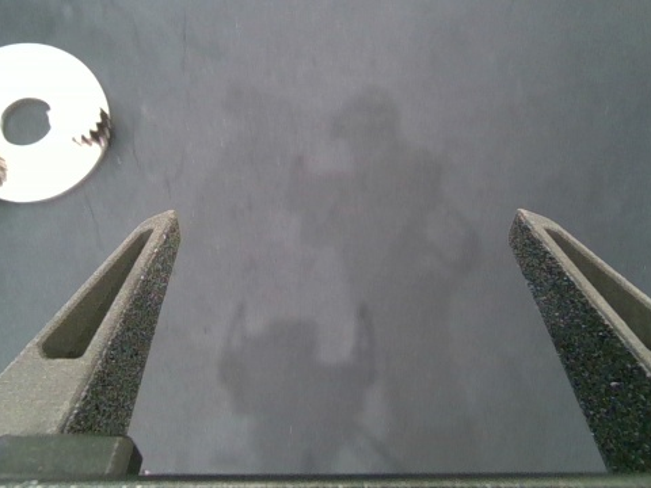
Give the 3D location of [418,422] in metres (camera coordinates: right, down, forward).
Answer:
(0.077, 0.150, 0.372)

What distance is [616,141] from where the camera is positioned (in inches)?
16.70

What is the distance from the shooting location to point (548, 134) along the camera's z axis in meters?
0.418

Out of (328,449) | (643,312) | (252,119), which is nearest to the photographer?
(643,312)

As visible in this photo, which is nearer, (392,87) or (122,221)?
(122,221)

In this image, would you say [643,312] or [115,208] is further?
[115,208]

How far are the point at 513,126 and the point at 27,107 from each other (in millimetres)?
440

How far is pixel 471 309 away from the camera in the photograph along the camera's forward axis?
38.9 cm

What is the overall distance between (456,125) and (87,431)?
40.1 cm

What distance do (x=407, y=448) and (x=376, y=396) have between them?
4.9 centimetres

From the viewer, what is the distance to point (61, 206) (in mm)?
367

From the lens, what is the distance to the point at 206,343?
0.364 m

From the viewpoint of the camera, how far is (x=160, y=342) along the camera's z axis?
36.0 centimetres

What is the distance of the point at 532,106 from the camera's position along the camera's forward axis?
1.380ft

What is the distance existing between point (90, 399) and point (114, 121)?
36.9cm

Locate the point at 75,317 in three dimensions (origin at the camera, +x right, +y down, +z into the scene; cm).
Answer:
(-5.0, 1.5, 8.5)

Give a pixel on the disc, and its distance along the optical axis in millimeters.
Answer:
(42, 171), 364 millimeters

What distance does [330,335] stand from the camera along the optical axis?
374mm
